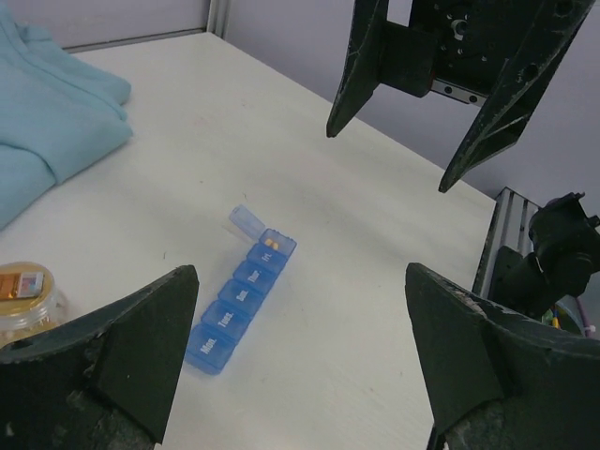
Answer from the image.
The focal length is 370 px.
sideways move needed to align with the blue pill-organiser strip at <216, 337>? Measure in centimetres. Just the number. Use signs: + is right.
-7.3
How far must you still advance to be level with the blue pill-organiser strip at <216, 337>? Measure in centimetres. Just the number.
4.4
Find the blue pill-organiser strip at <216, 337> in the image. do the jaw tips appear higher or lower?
higher
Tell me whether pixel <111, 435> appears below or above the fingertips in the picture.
below
